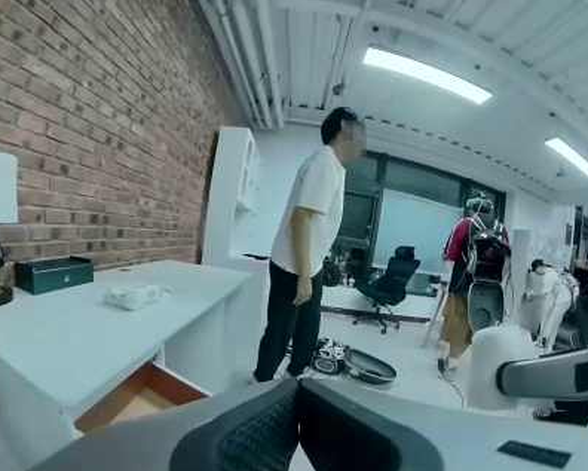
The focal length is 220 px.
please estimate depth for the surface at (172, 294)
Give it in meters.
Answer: 0.75 m
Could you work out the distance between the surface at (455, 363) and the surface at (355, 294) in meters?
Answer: 1.88 m
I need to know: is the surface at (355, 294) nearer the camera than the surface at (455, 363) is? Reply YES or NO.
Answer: NO
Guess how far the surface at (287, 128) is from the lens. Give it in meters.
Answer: 3.58 m
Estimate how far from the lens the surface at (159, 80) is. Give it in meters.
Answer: 1.14 m
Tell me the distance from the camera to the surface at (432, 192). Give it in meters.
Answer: 3.89 m
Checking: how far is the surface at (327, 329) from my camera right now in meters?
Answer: 2.68 m
